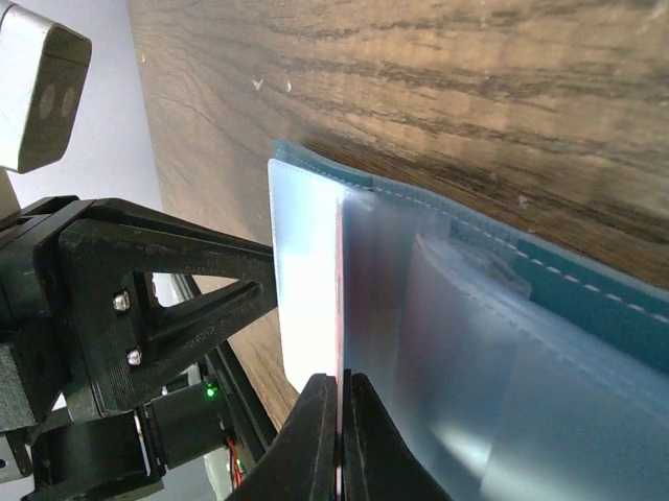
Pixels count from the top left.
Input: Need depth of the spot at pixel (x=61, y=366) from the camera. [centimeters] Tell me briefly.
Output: Estimated at 12.9cm.
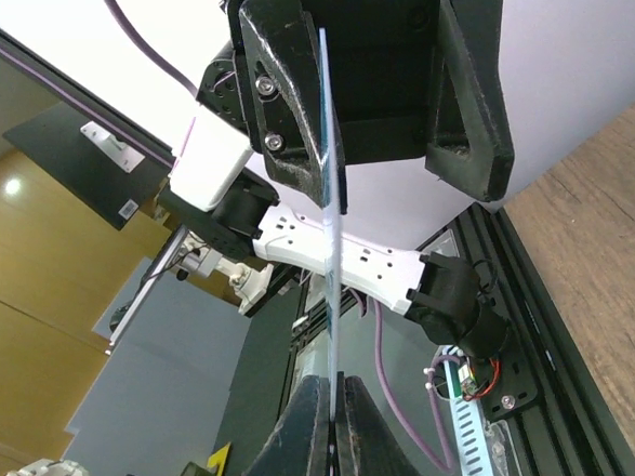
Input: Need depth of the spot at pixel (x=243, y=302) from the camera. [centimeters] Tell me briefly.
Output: Estimated at 152.4cm.
